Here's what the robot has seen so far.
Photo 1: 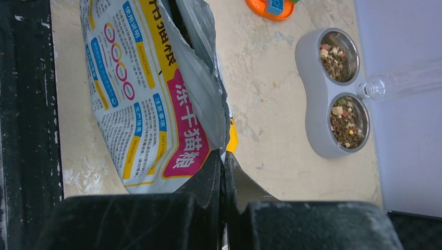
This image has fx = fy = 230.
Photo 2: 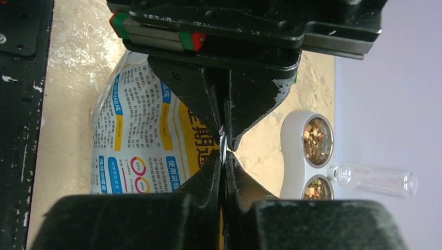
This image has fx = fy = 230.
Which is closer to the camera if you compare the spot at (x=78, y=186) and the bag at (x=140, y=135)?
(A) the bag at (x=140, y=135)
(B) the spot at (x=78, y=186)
A
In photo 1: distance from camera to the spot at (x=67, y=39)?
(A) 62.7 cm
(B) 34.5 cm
B
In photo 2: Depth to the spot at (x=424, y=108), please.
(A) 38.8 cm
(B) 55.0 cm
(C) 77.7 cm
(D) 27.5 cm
B
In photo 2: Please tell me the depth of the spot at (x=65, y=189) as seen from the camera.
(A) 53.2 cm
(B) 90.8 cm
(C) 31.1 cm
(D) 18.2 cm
C
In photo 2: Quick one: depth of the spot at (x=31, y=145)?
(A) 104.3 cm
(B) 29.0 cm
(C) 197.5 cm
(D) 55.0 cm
B
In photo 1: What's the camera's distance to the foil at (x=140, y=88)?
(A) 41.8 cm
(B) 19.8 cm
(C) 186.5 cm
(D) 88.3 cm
B
